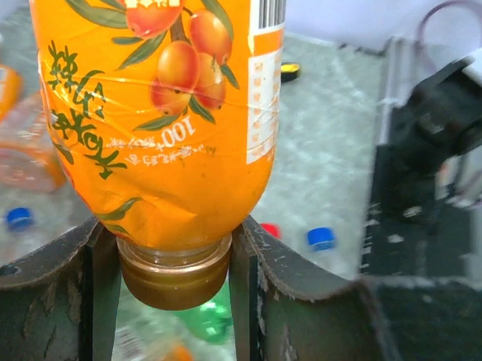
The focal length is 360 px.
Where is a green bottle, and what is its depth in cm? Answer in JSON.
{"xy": [207, 319], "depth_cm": 32.4}
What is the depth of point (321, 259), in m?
0.415
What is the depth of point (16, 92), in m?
0.506
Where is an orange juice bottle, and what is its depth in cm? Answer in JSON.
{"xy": [161, 35], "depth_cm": 7.1}
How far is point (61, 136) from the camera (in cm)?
8.7
